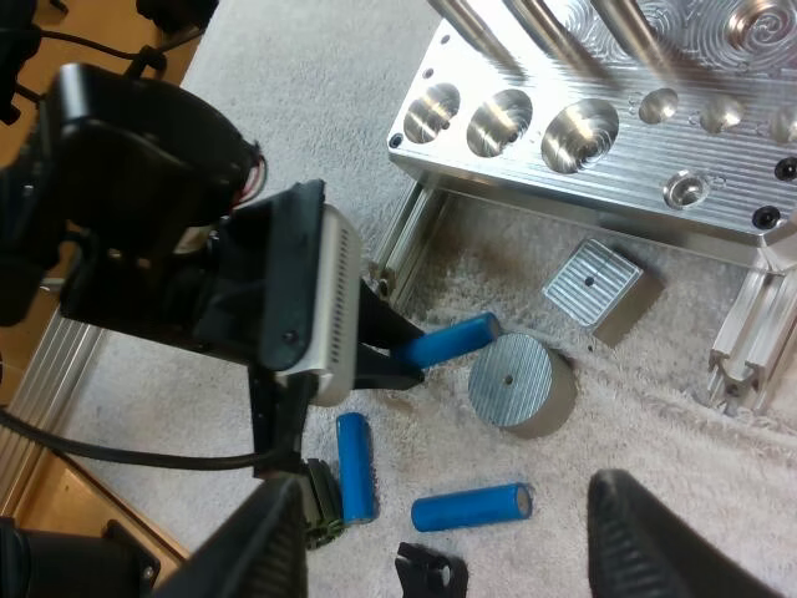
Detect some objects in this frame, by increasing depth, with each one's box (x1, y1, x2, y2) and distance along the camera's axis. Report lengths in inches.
- metal rod: [709, 270, 797, 415], 12.9 in
- metal plate with holes: [389, 0, 797, 272], 13.3 in
- metal rod: [590, 0, 666, 65], 13.9 in
- metal plate with holes: [543, 239, 661, 346], 14.5 in
- round metal cylinder: [468, 334, 577, 439], 15.1 in
- metal rod: [503, 0, 608, 78], 15.4 in
- black plastic clamp: [395, 543, 468, 598], 15.7 in
- metal rod: [428, 0, 521, 71], 17.1 in
- metal rod: [386, 188, 448, 311], 18.7 in
- metal rod: [369, 182, 423, 297], 18.9 in
- metal rod: [0, 314, 101, 516], 27.6 in

